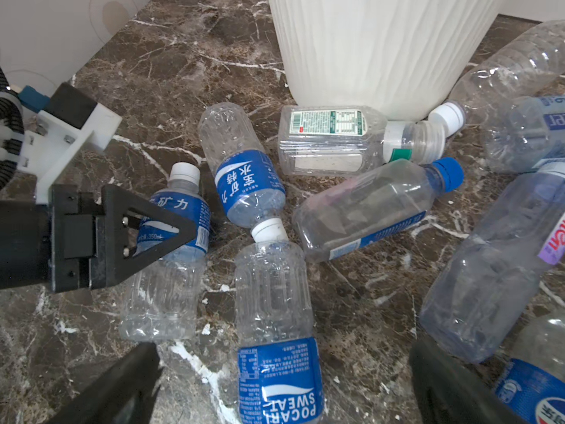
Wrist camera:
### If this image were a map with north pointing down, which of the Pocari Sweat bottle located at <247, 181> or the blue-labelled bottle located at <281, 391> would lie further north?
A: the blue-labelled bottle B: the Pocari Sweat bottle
A

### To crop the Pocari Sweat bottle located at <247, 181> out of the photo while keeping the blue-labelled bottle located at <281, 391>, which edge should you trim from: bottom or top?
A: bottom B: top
B

